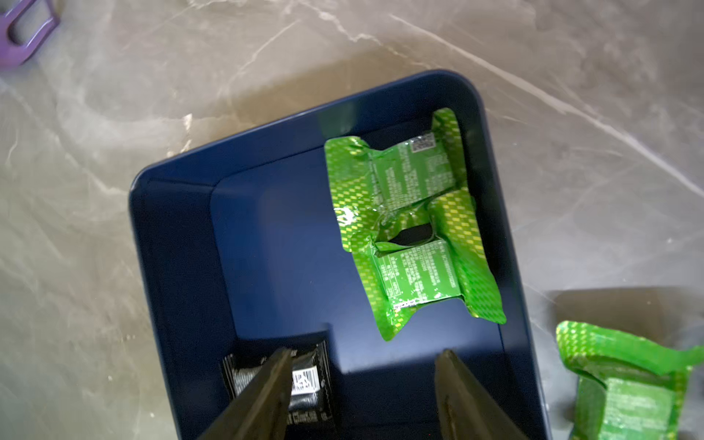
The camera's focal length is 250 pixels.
**So, the black packet at pixel [311, 391] or the shallow navy blue storage box at pixel [250, 272], which would you say is farther from the gripper's fingertips?**
The shallow navy blue storage box

**Moving the green packet at pixel [399, 188] toward the shallow navy blue storage box at pixel [250, 272]: is that a move to the left or to the right in this view?**
Left

**As seen in the frame, should the green packet at pixel [399, 188] be carried up or down to reach the shallow navy blue storage box at pixel [250, 272]?**
Down

